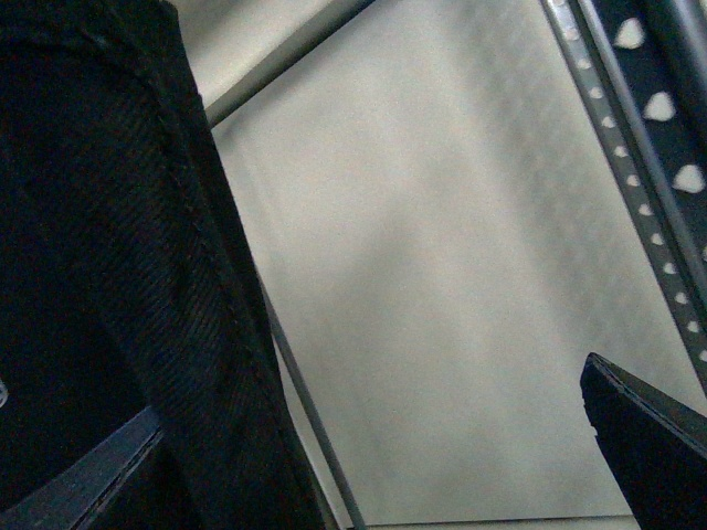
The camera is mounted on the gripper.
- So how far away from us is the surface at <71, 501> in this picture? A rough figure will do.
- Around 6 cm
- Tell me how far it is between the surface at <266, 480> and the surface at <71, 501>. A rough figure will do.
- Around 3 cm
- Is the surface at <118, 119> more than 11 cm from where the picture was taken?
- No
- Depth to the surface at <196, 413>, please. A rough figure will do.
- Around 7 cm
